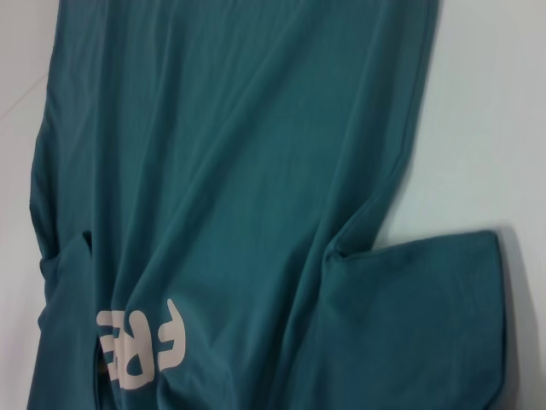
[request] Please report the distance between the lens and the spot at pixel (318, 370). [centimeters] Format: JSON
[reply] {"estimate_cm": 24.3}
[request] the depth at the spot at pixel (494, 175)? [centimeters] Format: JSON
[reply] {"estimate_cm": 21.4}
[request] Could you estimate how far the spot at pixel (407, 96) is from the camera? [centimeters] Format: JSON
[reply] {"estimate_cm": 24.6}
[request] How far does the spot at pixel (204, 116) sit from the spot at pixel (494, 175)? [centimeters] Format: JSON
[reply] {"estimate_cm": 21.4}
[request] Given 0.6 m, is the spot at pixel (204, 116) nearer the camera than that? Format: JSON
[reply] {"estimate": true}
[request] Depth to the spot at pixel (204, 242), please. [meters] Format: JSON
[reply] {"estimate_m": 0.341}
